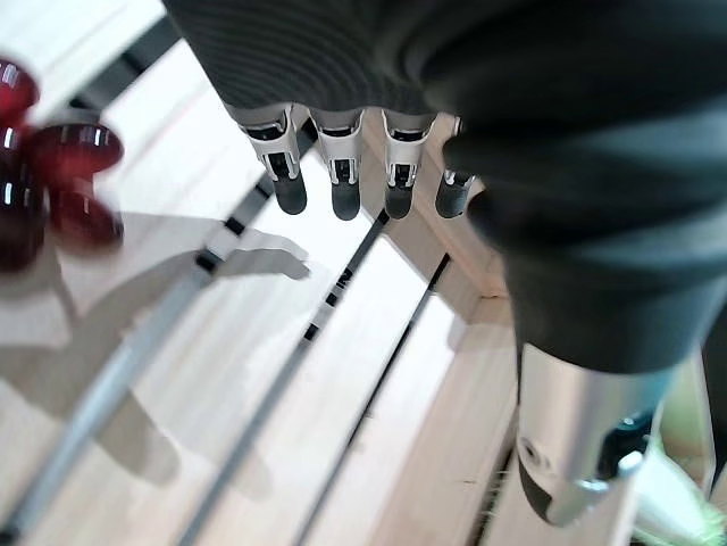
Pixel x=443, y=420 is how far from the camera? Round it. Reply in plain English.
Seen from the camera, pixel x=443, y=420 lies at a depth of 29cm.
Need to know if pixel x=95, y=319 is further from the camera than pixel x=215, y=41. (Y/N)
Y
Please give distance of pixel x=95, y=319 from pixel x=443, y=420. Round it. Reply in plain English.
The estimated distance from pixel x=443, y=420 to pixel x=95, y=319 is 24cm.
What is the distance between the camera and pixel x=295, y=256? Round it. Reply in plain English.
Pixel x=295, y=256 appears at a camera distance of 21cm.
At what distance from the camera does pixel x=295, y=208 appear? Round it. Reply in plain English.
The estimated depth of pixel x=295, y=208 from the camera is 16cm.
How do pixel x=352, y=101 and pixel x=621, y=498 compare, which is closer to the camera? Reply in plain English.
Of pixel x=352, y=101 and pixel x=621, y=498, the lower depth value goes to pixel x=352, y=101.
